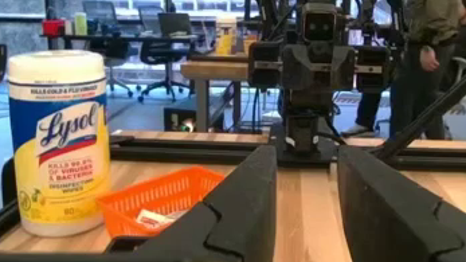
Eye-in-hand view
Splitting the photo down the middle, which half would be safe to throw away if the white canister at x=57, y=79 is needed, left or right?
right
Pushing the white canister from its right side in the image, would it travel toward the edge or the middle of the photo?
the edge
